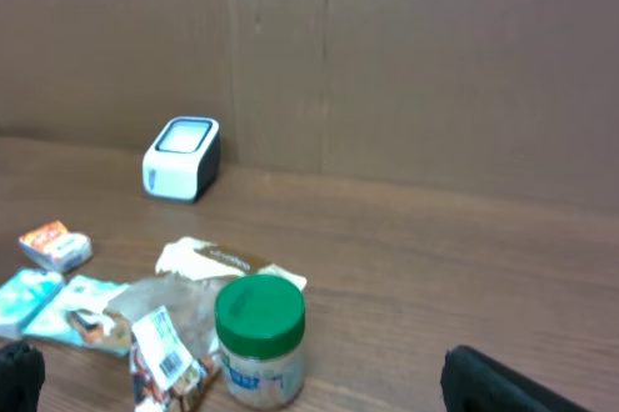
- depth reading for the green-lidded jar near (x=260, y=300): 295 millimeters
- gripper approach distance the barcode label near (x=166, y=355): 158 millimeters
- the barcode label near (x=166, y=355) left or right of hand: left
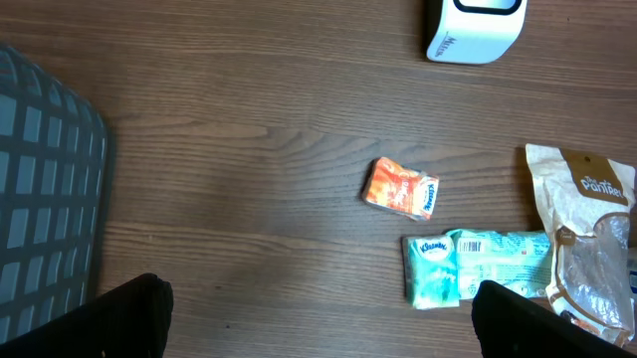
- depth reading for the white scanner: 341 millimeters
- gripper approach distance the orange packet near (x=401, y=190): 237 millimeters
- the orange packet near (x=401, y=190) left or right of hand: right
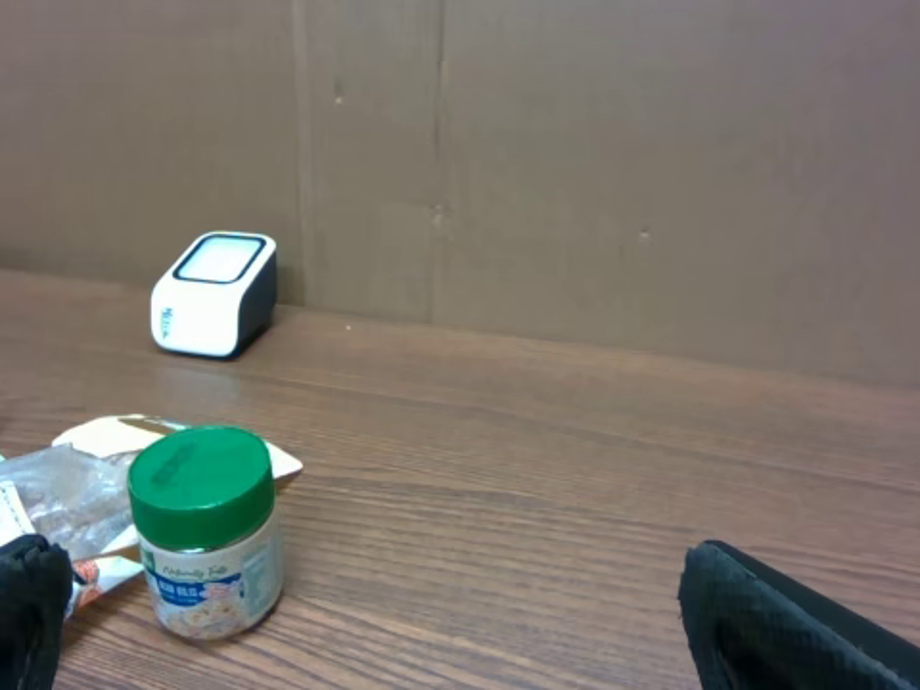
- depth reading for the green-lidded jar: 272 millimeters
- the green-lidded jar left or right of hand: left
